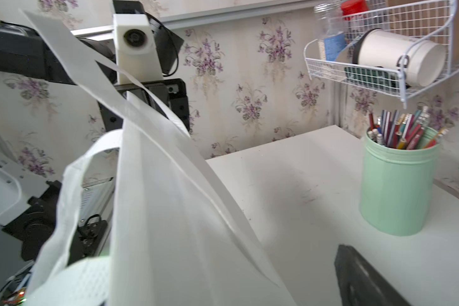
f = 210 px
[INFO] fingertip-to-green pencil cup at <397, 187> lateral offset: 0.224 m to the right
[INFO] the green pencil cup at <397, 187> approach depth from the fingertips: 0.201 m
